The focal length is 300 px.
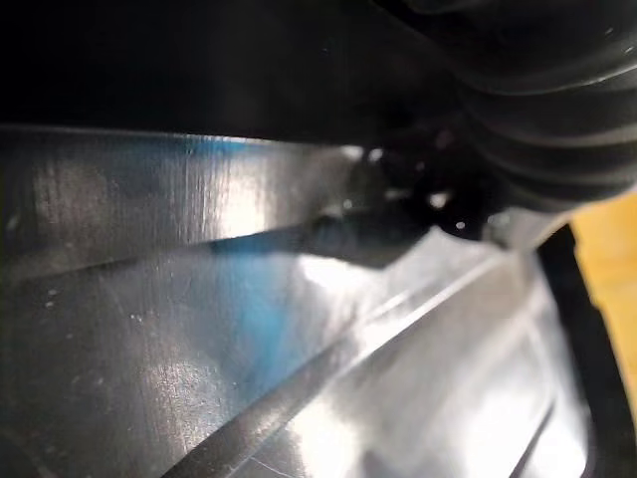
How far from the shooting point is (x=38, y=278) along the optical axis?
76 millimetres

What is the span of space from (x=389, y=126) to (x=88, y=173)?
11.0 cm

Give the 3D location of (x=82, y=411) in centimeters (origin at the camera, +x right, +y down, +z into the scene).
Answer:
(-6.9, 4.5, 8.4)

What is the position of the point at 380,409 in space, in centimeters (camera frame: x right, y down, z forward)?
(2.3, 7.0, 13.2)

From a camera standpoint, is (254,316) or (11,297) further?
(254,316)

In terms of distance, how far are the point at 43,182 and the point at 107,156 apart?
1.8 centimetres

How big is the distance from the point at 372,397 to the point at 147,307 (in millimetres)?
96

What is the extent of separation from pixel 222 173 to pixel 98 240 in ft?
0.135

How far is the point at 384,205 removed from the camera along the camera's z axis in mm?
163

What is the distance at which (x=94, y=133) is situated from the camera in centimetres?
8.4

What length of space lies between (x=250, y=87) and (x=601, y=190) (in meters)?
0.093

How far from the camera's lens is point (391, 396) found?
13.8 centimetres

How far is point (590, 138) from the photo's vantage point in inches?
2.47

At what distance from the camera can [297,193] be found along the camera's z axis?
125mm

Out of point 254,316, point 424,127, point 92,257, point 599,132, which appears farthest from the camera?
point 424,127

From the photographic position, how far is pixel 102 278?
0.281 ft

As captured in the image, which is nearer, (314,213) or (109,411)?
(109,411)

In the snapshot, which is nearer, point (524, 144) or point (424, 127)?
point (524, 144)

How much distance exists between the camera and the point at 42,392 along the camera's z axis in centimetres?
7.8

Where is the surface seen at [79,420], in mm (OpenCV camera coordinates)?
(-70, 48, 84)

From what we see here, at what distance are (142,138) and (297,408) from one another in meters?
0.103

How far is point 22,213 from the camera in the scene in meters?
0.065

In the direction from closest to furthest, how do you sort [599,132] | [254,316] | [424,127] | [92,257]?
[599,132]
[92,257]
[254,316]
[424,127]
